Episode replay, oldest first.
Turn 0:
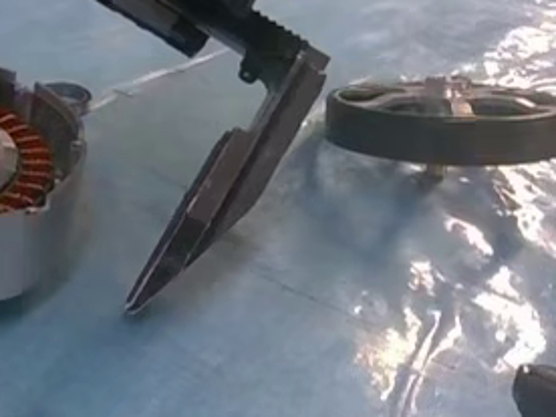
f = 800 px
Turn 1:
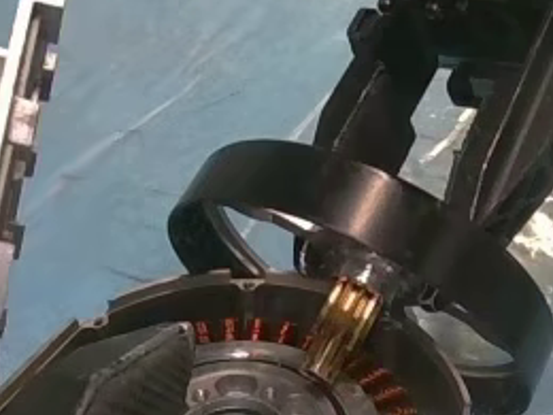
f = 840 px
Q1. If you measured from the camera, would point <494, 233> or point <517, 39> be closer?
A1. That would be point <494, 233>.

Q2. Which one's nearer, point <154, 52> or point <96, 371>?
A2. Point <96, 371> sits closer.

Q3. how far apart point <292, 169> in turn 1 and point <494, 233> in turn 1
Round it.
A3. Somewhere around 4cm.

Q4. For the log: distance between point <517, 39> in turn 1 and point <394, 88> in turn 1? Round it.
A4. 3cm

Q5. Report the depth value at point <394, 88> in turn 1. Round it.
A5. About 20cm.

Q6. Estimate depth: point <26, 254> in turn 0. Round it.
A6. Close to 18cm.

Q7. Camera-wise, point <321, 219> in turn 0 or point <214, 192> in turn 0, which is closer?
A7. Point <214, 192> in turn 0 is closer to the camera.

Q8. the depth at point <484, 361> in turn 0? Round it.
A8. The depth is 21cm.

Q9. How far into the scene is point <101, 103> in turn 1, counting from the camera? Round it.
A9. Around 35cm.

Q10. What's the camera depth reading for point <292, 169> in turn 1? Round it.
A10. 16cm or so.

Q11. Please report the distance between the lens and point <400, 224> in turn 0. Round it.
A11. Point <400, 224> in turn 0 sits about 27cm away.

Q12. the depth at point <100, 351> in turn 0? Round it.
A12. About 19cm.

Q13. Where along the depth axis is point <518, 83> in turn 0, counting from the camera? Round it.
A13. Roughly 40cm.

